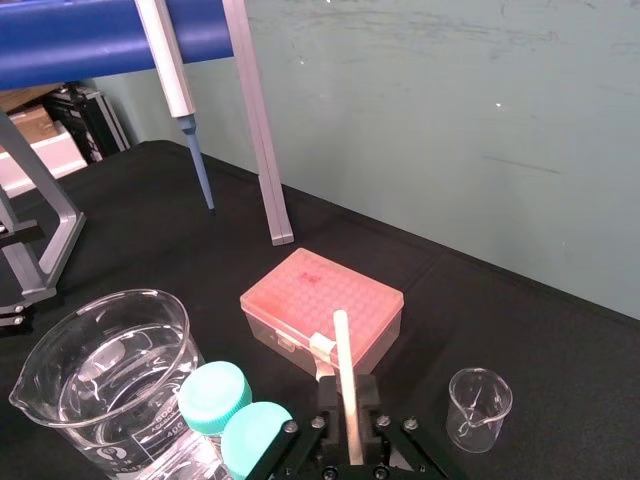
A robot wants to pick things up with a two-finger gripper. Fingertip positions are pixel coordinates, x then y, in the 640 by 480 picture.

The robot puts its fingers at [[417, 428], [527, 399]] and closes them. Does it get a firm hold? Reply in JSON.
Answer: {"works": true}

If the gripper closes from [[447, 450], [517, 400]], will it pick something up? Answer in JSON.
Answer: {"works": true}

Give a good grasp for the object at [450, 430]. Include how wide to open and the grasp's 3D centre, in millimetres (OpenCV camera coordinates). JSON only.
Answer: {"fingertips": [[431, 396], [520, 433]], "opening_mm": 61, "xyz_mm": [104, 117, 273]}

